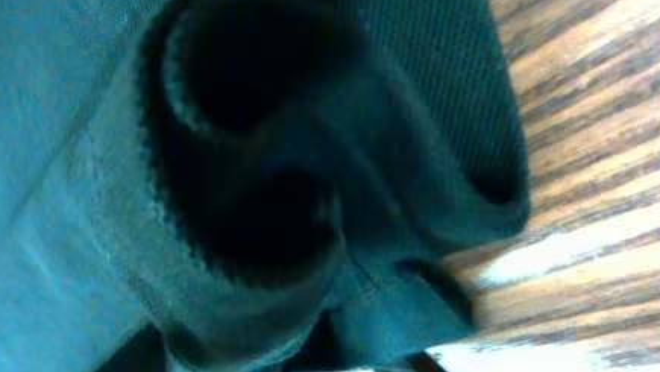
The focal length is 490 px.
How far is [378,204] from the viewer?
76 mm

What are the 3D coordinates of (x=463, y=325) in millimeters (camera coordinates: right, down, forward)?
(23, 24, 88)

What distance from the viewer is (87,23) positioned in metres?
0.09

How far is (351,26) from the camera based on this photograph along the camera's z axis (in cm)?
6.5

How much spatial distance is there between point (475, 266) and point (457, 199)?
19mm

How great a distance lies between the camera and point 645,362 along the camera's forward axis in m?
0.08

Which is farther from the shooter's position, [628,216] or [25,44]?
[25,44]

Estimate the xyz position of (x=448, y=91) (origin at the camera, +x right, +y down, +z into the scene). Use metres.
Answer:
(0.015, -0.013, 0.066)

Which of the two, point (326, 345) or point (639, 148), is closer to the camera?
point (639, 148)

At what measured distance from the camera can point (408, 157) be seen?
71mm

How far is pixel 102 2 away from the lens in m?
0.08

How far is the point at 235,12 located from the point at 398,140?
0.03 m

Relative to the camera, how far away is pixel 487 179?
0.07m

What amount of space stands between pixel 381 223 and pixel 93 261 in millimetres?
81

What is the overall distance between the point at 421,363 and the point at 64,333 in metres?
0.12

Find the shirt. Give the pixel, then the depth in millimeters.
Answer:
[28, 116], 110 millimeters

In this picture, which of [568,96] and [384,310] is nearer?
[568,96]

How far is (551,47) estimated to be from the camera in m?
0.06
